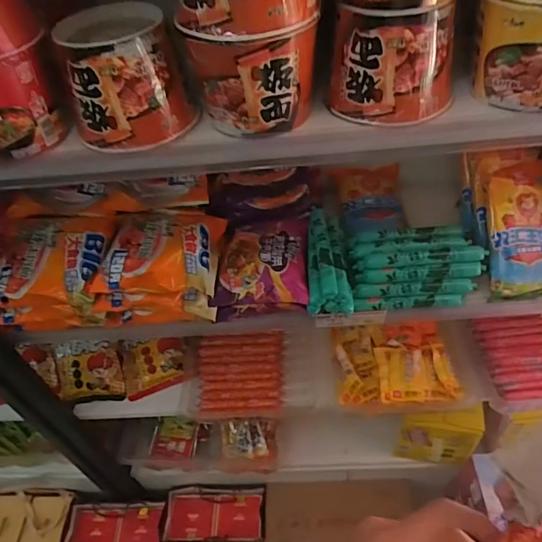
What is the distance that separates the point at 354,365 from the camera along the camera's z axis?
0.924 metres

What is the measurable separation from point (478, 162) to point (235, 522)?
3.570ft

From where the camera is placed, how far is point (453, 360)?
1.019 metres

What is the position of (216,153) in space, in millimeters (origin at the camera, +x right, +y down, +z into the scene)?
(-67, -146, 583)

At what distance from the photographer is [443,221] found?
38.44 inches

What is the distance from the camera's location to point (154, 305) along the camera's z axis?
0.683m

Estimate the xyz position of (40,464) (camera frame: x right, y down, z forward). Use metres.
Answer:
(-0.619, 0.520, 1.252)

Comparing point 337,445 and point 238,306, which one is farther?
point 337,445

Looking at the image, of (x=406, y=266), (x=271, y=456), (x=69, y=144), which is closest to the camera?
(x=69, y=144)

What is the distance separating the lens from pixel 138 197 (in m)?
0.719

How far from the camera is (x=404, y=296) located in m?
0.680

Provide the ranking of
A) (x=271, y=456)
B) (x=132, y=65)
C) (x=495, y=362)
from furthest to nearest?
1. (x=271, y=456)
2. (x=495, y=362)
3. (x=132, y=65)

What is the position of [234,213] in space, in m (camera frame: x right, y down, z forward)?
(-0.059, -0.092, 0.754)

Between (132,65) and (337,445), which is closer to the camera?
(132,65)

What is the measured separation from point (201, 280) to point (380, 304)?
0.264 metres

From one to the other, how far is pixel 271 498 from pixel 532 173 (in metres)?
0.979

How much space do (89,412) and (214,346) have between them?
0.304m

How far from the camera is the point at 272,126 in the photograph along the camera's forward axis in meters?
0.502

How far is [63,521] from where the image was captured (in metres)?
1.264

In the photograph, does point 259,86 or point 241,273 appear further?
point 241,273

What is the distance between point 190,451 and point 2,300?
713 mm

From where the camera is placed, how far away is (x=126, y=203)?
2.409 feet

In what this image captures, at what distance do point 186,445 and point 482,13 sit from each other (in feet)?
3.657
